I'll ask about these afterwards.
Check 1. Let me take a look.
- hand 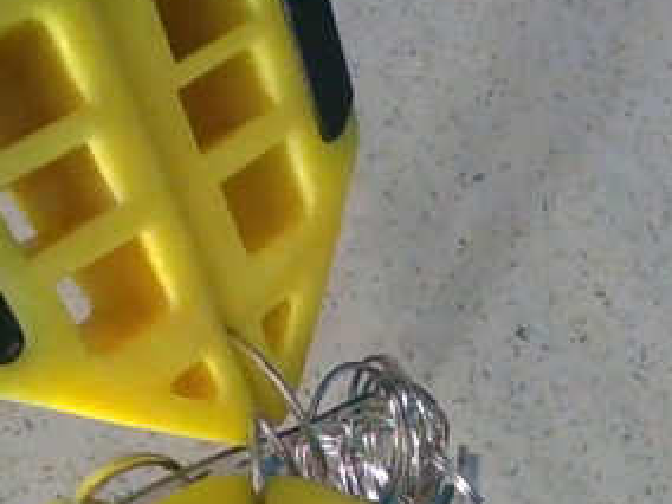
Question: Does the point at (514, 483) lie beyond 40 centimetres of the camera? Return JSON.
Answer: {"value": false}

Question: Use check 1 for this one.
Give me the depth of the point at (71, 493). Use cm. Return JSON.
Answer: {"value_cm": 29.4}

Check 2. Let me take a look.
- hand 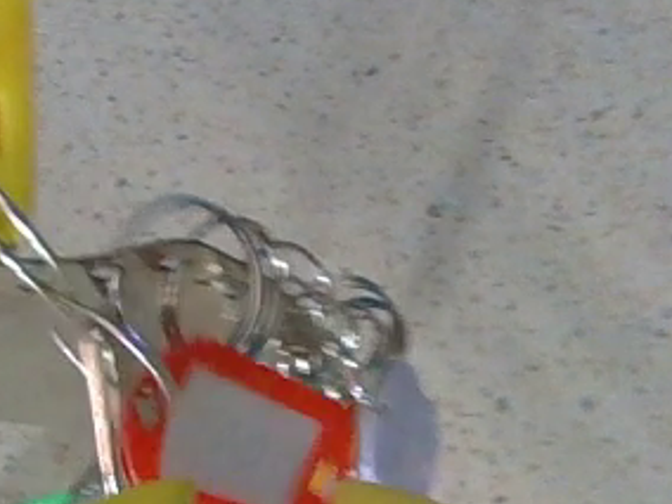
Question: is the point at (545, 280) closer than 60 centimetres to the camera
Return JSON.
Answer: {"value": true}

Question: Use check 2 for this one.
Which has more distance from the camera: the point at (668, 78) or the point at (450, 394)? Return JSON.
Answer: {"value": "point at (668, 78)"}

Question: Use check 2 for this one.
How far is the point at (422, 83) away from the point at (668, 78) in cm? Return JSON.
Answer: {"value_cm": 9.2}

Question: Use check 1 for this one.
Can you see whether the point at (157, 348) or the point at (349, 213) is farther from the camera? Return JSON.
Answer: {"value": "point at (349, 213)"}

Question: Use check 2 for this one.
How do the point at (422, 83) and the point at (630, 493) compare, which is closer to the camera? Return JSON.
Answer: {"value": "point at (630, 493)"}

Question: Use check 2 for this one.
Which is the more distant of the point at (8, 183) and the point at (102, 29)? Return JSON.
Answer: {"value": "point at (102, 29)"}

